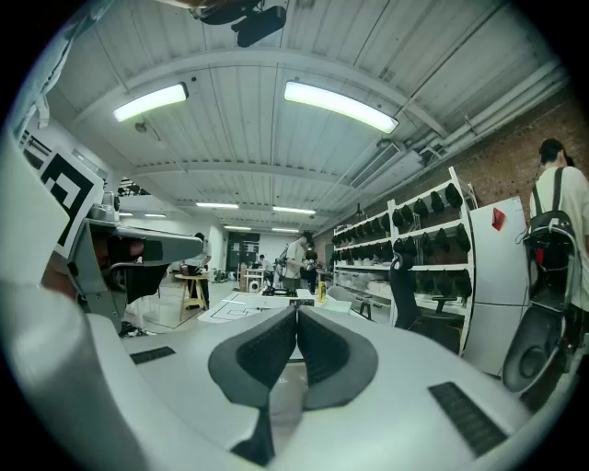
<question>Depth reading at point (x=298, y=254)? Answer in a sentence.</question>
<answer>Point (x=298, y=254) sits about 2.4 metres away.</answer>
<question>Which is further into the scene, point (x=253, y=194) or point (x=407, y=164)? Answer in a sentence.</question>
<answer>Point (x=253, y=194), it's more distant.</answer>
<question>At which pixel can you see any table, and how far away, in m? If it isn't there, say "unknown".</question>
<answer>(x=247, y=308), 0.8 metres</answer>
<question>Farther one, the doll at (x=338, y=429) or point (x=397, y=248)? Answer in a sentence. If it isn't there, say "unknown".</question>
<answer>unknown</answer>
